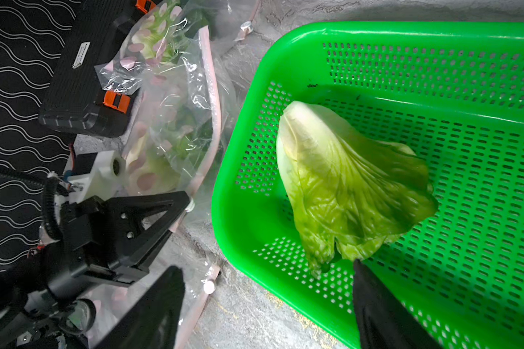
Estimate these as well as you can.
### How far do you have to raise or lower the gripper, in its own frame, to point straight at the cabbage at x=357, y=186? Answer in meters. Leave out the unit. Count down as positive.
0.049

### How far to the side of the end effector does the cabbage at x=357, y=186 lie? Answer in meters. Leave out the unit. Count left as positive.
-0.082

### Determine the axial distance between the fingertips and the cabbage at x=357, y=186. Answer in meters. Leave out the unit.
0.125

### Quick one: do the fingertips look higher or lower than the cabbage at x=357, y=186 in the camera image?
lower

